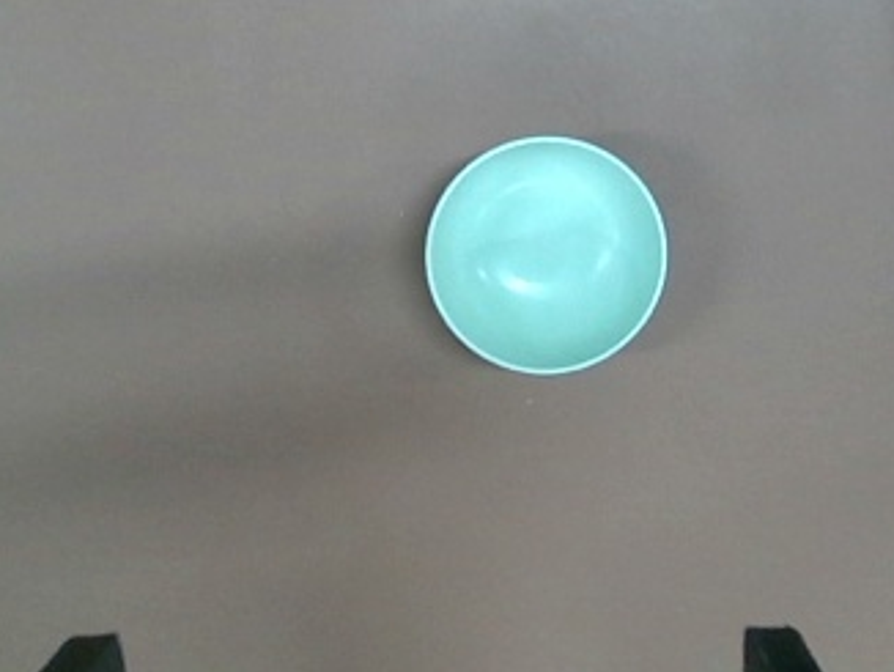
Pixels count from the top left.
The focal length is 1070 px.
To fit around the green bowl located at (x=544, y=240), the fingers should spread 0.14 meters.
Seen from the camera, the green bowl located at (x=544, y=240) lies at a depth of 0.63 meters.
